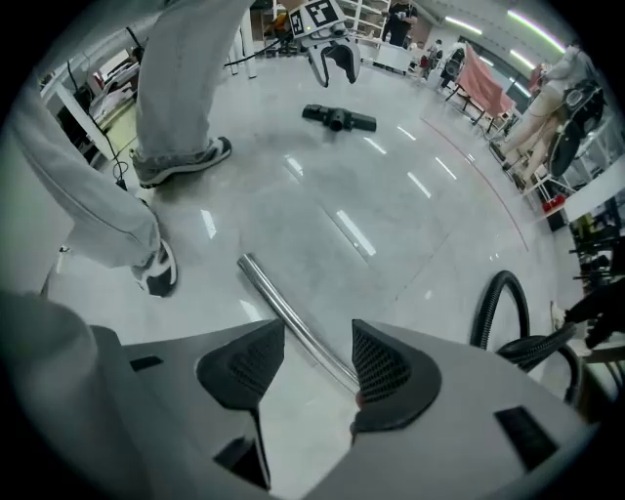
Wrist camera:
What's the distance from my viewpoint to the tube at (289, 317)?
about 22.3 centimetres
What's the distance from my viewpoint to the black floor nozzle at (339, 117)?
about 36.8 centimetres
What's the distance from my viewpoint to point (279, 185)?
about 30.5 centimetres
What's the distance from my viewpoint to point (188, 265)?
about 23.8 centimetres
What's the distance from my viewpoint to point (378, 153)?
about 36.7 centimetres
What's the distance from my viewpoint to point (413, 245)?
about 28.0 centimetres
